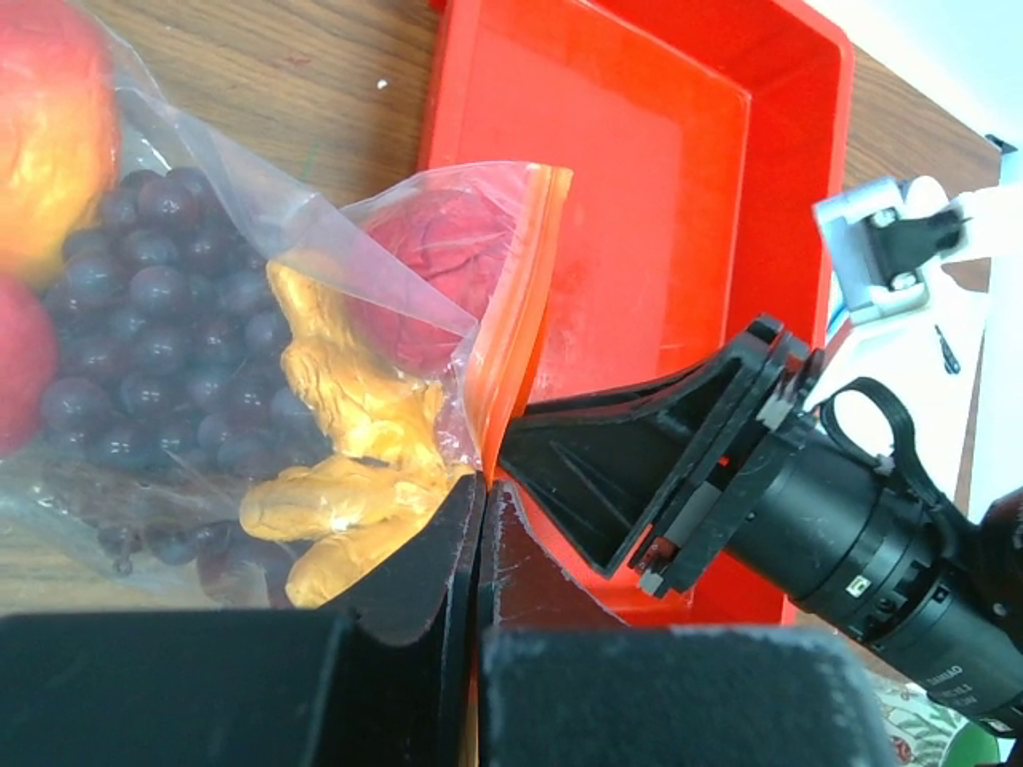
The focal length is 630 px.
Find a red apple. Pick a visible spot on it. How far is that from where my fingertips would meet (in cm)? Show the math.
Where the fingertips would meet: at (487, 491), depth ~ 14.8 cm
Red apple: at (26, 328), depth ~ 22.6 cm
Forward = object depth - fingertip depth = 22.6 - 14.8 = 7.8 cm
Right of the fingertips ~ -17.4 cm
Down from the fingertips ~ -4.7 cm
Straight-line distance = sqrt(forward**2 + right**2 + down**2) = sqrt(7.8**2 + (-17.4)**2 + (-4.7)**2) = 19.6 cm
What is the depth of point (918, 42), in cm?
56.9
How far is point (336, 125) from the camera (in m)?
0.330
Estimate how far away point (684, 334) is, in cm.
45.6
